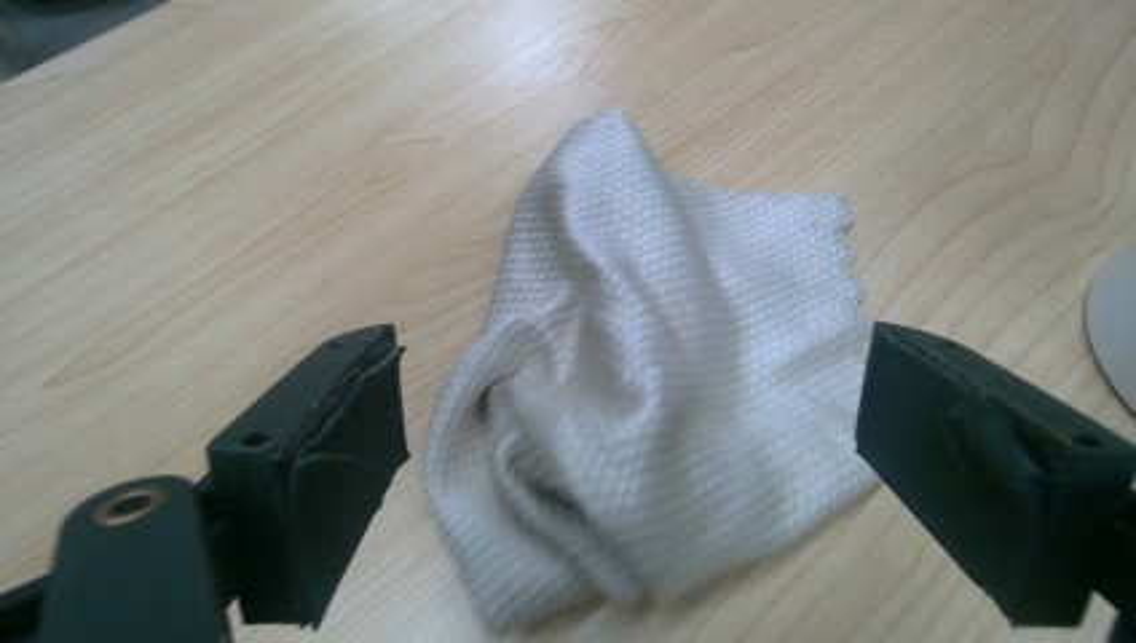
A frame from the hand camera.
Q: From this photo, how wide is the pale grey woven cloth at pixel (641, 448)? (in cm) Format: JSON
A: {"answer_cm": 12.6}
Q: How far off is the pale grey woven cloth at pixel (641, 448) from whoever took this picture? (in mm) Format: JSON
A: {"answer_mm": 142}
